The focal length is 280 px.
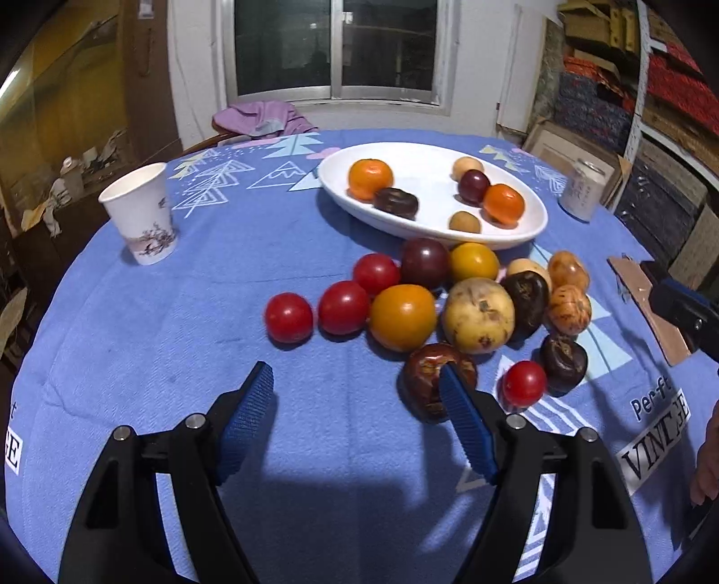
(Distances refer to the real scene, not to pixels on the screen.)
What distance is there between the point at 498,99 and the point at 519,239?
1.493 m

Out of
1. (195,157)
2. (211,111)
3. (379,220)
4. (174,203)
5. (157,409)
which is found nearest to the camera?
(157,409)

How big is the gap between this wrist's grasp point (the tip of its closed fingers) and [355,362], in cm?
2.7

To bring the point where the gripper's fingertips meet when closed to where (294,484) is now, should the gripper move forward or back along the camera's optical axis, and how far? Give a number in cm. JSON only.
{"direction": "back", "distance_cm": 2.4}

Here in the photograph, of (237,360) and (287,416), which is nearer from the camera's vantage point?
(287,416)

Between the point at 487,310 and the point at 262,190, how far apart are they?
29.3 cm

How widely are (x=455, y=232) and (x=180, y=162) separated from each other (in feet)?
1.720

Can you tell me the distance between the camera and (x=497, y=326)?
0.441 ft

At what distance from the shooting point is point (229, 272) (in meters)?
0.208

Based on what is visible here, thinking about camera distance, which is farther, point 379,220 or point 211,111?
point 211,111

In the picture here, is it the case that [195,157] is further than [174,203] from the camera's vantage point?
Yes

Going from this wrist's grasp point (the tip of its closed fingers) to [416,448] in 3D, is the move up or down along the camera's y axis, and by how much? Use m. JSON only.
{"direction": "down", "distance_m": 0.042}

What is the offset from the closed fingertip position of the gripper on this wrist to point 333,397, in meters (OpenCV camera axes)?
(-0.011, 0.019, 0.011)

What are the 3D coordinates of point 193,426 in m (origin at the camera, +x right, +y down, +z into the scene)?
(-0.049, 0.039, 0.066)

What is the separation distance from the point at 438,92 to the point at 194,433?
164.3 cm

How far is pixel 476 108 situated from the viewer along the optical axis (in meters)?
1.128

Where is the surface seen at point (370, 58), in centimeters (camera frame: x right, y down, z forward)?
(7.5, -119.6, 100.9)

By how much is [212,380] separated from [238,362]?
0.020 meters

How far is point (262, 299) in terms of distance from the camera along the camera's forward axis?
0.188 m

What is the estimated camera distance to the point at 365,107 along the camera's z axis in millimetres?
1124

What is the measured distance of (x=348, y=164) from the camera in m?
0.312

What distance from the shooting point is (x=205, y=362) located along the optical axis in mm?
150

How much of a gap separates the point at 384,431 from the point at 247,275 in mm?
151

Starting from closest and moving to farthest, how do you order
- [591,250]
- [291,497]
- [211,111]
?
[291,497], [591,250], [211,111]

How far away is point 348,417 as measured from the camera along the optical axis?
13.3cm

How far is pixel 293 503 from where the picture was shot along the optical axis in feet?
0.326

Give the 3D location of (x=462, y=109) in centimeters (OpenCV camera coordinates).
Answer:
(56.4, -98.4, 113.5)
